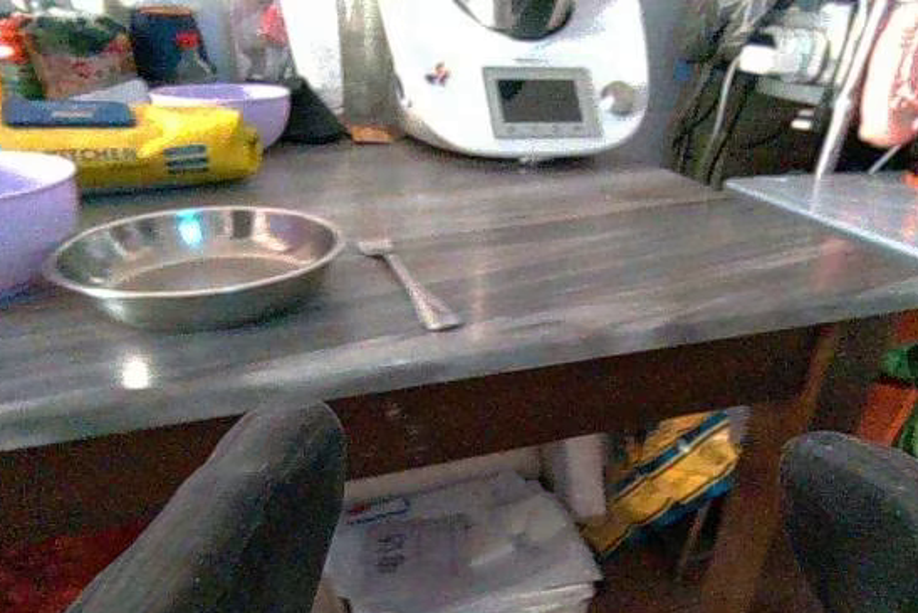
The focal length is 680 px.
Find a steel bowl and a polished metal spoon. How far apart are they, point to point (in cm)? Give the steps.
Steel bowl: pixel (203, 267), depth ≈ 42.0 cm
Polished metal spoon: pixel (435, 314), depth ≈ 38.4 cm
Difference across the image ≈ 15.2 cm
Depth difference = 42.0 - 38.4 = 3.6 cm
Straight-line distance = sqrt(difference across the image^2 + depth difference^2) = sqrt(15.2^2 + 3.6^2) = 15.6 cm
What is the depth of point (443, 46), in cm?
69.6
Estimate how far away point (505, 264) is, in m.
0.46
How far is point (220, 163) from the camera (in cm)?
58.0
